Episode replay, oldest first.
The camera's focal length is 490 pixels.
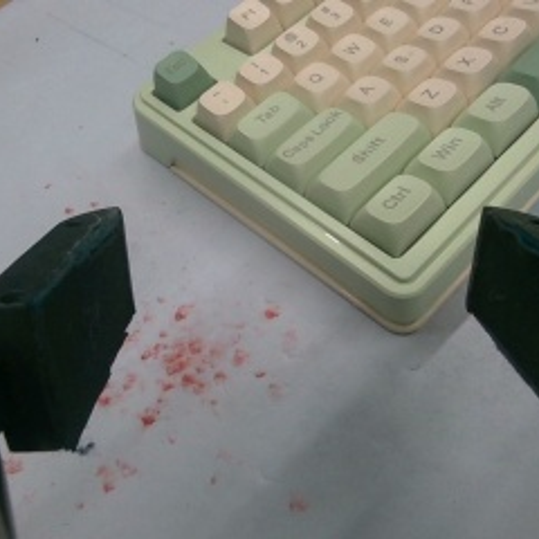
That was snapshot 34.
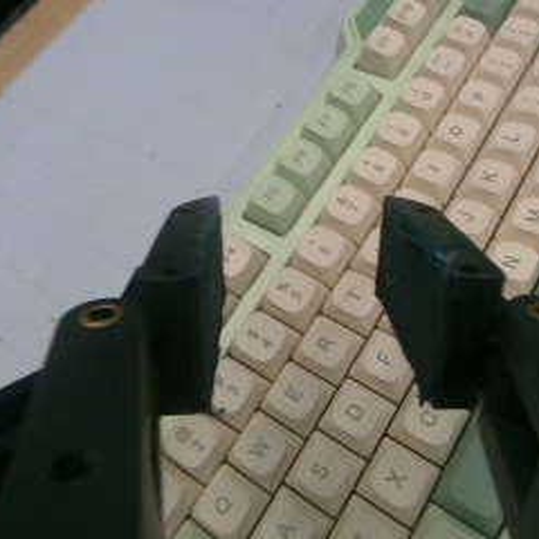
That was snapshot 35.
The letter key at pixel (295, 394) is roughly 1.6 cm across.
